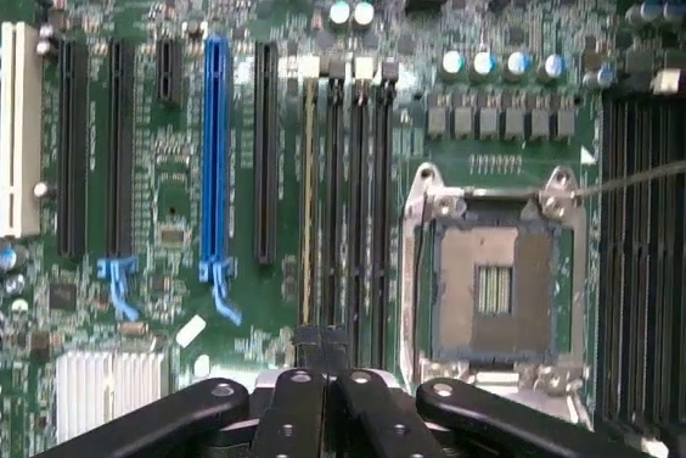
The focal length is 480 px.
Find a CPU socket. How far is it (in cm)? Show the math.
Location: (494, 286)
Edges: (399, 291), (584, 291)
Size in the image = 584 - 399 = 185 px
Real size ≈ 7.7 cm
Depth = focal length × real size / size in the image = 480 × 7.7 / 185 = 20.0 cm
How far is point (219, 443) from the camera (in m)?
0.093
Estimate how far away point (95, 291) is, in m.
0.205
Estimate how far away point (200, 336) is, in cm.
20.3
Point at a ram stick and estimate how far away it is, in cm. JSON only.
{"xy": [309, 201], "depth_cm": 19.9}
